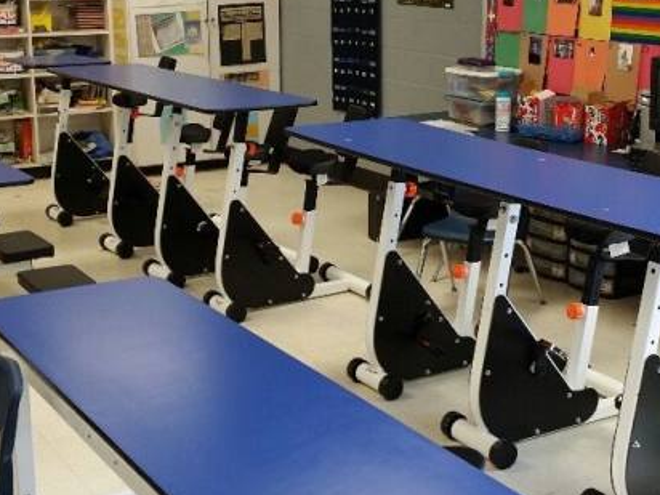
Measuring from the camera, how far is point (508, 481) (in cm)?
397

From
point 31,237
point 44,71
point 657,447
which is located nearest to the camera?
point 657,447

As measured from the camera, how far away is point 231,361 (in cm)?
272

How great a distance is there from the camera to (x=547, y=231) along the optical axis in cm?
615

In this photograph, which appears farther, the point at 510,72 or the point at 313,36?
the point at 313,36

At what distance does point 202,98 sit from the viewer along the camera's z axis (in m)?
5.59

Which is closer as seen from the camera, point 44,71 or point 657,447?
point 657,447

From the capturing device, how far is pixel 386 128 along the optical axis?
200 inches

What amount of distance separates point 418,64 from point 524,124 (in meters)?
1.52

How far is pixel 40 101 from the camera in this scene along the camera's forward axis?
8.56 meters

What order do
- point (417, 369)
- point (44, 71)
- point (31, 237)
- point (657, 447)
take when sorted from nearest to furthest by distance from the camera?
point (657, 447) < point (417, 369) < point (31, 237) < point (44, 71)

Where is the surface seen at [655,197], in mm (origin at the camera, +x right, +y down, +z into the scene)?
(1074, -164, 3719)

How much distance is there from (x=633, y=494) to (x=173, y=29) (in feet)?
20.4

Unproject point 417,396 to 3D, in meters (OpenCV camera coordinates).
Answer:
(0.36, 0.62, 4.68)

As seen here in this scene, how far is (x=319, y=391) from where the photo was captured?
2.52 m

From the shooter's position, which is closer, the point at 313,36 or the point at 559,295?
the point at 559,295

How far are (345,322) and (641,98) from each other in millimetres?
2045

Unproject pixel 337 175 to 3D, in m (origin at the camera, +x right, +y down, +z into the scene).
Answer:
(0.04, -0.37, 5.80)

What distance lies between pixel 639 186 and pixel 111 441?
230cm

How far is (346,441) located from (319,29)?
22.7 feet

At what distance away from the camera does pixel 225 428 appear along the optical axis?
2340mm

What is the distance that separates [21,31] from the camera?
8290mm

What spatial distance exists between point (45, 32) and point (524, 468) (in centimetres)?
575
